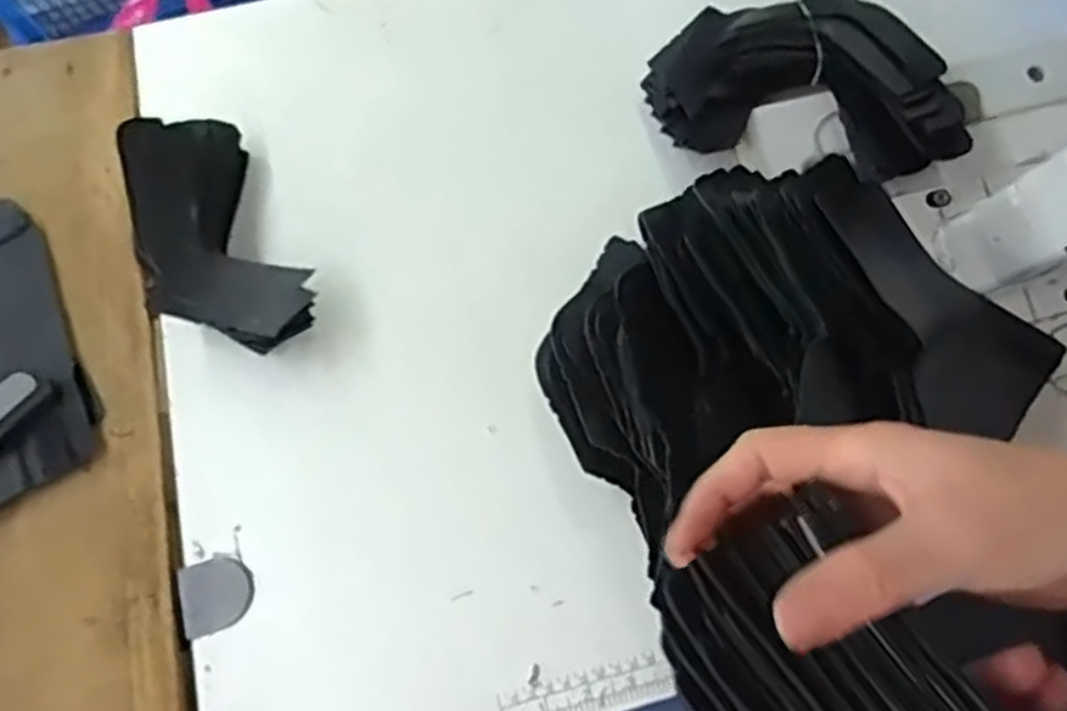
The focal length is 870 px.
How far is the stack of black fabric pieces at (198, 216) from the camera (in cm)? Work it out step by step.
Endpoints: (204, 119), (261, 354)
Real span ≈ 15.4 cm
Span in the image = sqrt((261 - 204)^2 + (354 - 119)^2) = 242 px
Distance from the camera = focal length * real span / span in the image = 870 * 15.4 / 242 = 55.4 cm
